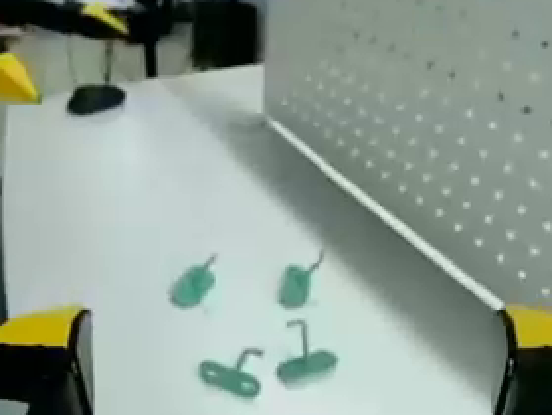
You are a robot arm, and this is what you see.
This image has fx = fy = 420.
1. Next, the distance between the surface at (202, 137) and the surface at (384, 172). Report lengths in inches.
10.4
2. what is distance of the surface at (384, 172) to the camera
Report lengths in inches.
16.8
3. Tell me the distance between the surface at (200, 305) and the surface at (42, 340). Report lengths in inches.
10.1
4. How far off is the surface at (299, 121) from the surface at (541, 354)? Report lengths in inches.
19.1
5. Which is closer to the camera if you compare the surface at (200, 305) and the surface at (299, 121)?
surface at (200, 305)
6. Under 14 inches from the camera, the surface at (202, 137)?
No.
